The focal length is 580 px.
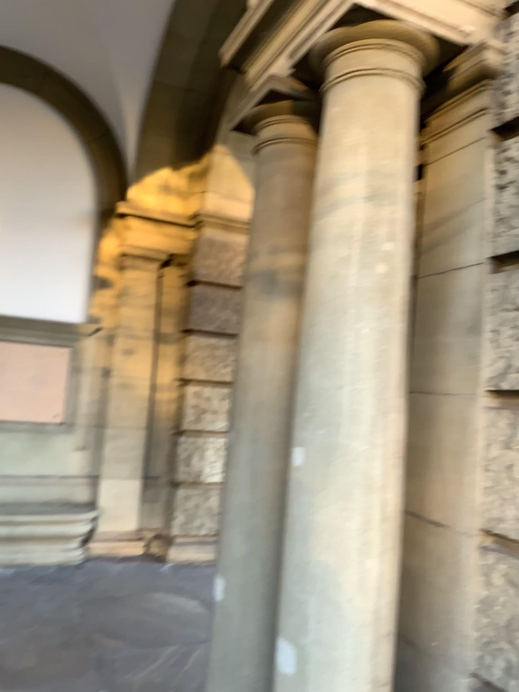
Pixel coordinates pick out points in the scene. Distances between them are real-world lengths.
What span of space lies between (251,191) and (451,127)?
95 centimetres

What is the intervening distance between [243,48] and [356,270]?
1696mm

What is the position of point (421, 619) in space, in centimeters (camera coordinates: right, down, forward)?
(65, 112, 232)

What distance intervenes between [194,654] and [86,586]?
1.48 metres

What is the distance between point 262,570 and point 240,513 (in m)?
0.26

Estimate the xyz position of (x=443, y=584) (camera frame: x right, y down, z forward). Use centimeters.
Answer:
(71, 94, 223)

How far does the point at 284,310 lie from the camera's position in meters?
2.64

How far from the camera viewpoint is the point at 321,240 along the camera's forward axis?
2.14 m

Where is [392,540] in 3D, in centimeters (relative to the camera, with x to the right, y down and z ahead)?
(45, 69, 198)

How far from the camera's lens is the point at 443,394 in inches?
92.6

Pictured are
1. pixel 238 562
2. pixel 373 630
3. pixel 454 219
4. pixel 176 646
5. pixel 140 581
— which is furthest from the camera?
pixel 140 581

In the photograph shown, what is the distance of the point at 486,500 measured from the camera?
2.11 metres

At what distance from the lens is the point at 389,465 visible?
1.98m

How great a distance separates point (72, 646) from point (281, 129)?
10.9ft

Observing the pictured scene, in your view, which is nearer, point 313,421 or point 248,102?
point 313,421

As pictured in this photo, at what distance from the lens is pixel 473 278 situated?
7.43 ft

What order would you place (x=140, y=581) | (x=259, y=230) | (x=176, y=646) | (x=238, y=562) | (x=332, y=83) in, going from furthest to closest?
(x=140, y=581) > (x=176, y=646) > (x=259, y=230) > (x=238, y=562) > (x=332, y=83)

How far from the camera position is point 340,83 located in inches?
85.7

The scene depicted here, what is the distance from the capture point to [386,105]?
2094 mm

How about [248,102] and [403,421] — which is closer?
[403,421]

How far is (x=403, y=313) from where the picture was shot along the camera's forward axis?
2.08 m

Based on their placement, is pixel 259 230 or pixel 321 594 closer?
pixel 321 594

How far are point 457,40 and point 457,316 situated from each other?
1031 millimetres
